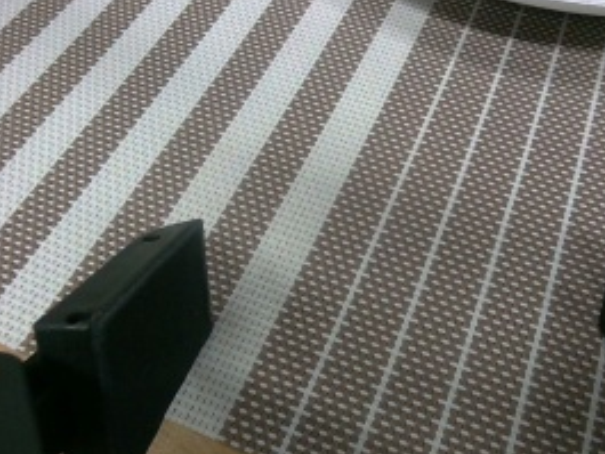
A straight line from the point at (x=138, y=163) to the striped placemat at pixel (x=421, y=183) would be 69 mm long.
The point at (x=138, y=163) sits 126 mm from the camera.
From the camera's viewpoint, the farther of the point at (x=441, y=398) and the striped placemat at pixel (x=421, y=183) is the striped placemat at pixel (x=421, y=183).
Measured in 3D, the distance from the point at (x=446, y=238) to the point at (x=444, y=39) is 63 mm.
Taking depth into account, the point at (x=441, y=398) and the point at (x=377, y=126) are 66 mm apart.
